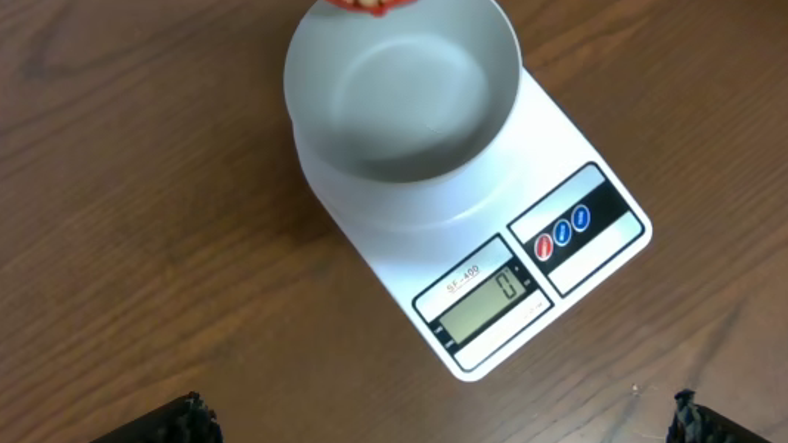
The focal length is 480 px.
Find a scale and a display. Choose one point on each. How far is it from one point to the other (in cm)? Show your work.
Scale: pixel (492, 241), depth ≈ 28.7 cm
Display: pixel (502, 290), depth ≈ 28.5 cm
Offset across the image ≈ 3.0 cm
Depth offset = 28.7 − 28.5 = 0.2 cm
Total distance = √(offset across the image² + depth offset²) = √(3.0² + 0.2²) = 3.0 cm
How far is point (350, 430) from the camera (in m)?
0.295
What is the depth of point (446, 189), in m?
0.264
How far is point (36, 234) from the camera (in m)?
0.321
